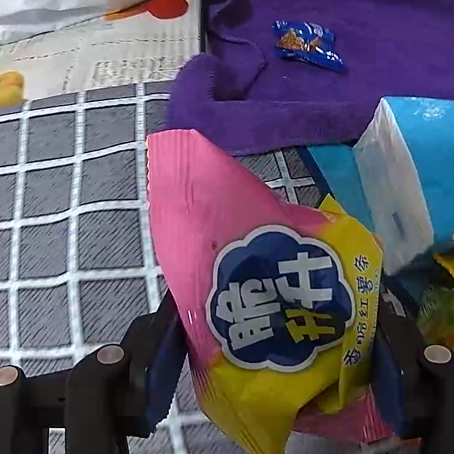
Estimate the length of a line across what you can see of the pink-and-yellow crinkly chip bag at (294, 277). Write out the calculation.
Real size ≈ 5.5 cm
Opposite edges: (179, 311), (381, 253)
Apparent size = √((381 − 179)² + (311 − 253)²) = 210 px
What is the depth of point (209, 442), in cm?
13.7
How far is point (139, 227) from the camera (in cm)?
19.3
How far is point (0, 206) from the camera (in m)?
0.185
